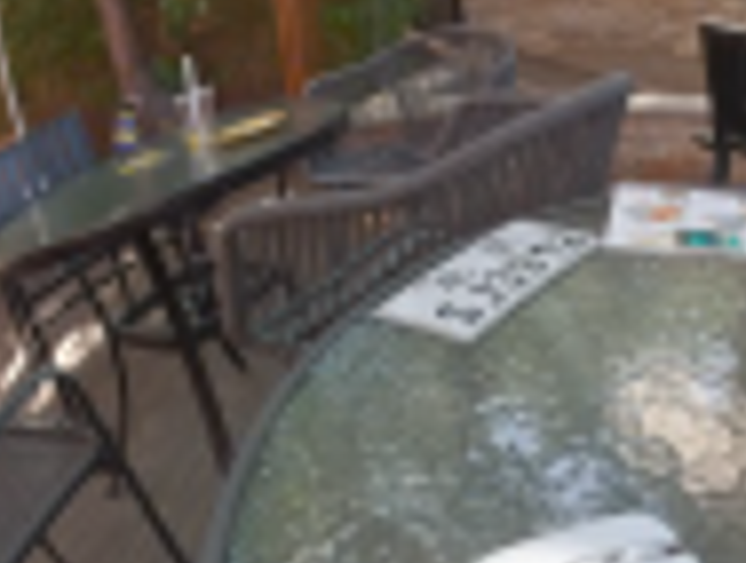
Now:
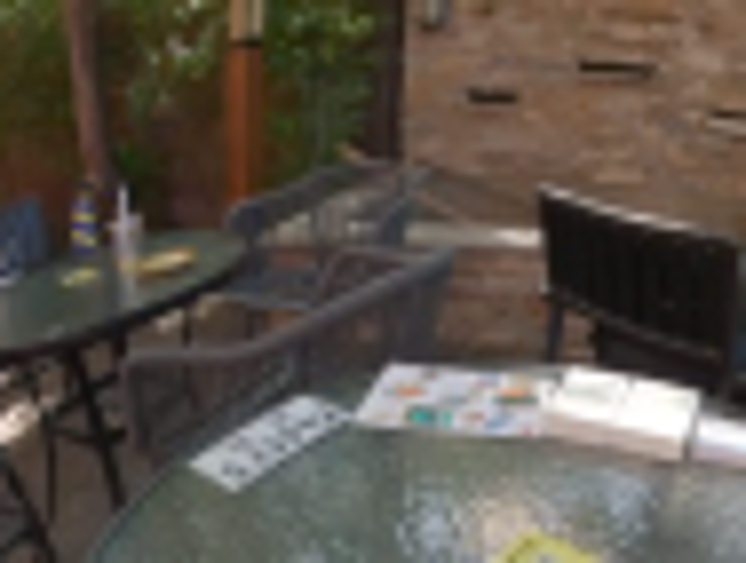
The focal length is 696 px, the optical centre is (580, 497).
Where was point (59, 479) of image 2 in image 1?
[131, 398]
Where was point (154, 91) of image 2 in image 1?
[191, 1]
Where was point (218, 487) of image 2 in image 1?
[436, 337]
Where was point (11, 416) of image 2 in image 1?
[68, 343]
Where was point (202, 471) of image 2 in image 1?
[404, 318]
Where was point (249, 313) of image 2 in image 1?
[343, 187]
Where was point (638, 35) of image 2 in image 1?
out of view
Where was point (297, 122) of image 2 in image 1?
[353, 12]
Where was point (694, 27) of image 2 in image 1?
out of view
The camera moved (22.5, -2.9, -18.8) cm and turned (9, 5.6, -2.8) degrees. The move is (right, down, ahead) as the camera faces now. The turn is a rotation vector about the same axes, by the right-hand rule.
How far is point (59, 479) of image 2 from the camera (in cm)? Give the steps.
Same point in image 1: (131, 398)
Lens distortion: too large to triangulate
Estimated depth ≈ 181.3 cm
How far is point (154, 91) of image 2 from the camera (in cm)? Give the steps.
Same point in image 1: (191, 1)
Lens distortion: too large to triangulate
Estimated depth ≈ 303.3 cm
